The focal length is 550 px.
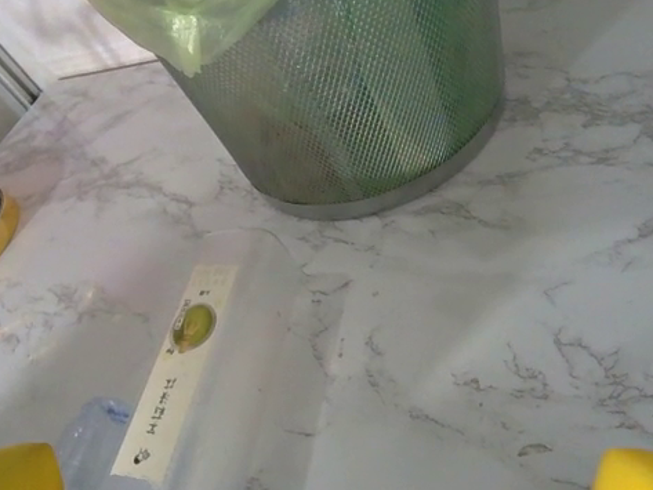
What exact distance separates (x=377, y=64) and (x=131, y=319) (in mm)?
255

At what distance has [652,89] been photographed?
0.35m

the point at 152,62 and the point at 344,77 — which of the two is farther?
the point at 152,62

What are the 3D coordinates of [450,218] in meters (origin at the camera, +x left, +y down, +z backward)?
(-0.079, -0.017, -0.349)

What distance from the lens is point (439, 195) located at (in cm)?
36.5

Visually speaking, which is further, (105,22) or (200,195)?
(105,22)

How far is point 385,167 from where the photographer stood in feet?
1.12

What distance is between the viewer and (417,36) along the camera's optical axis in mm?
289

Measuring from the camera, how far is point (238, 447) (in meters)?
0.28

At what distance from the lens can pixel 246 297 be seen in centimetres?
30.2

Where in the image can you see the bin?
(352, 95)

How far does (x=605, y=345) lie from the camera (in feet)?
0.86

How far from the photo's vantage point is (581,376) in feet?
0.85

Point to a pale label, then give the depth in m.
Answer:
[170, 396], 0.269 m

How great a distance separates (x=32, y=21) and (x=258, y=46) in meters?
0.58

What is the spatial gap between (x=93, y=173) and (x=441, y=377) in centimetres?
43.7

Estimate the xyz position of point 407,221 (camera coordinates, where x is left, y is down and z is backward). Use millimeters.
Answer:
(-54, -15, -361)

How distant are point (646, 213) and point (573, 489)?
0.16 meters

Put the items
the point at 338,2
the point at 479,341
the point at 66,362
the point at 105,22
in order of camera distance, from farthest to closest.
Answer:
the point at 105,22, the point at 66,362, the point at 479,341, the point at 338,2
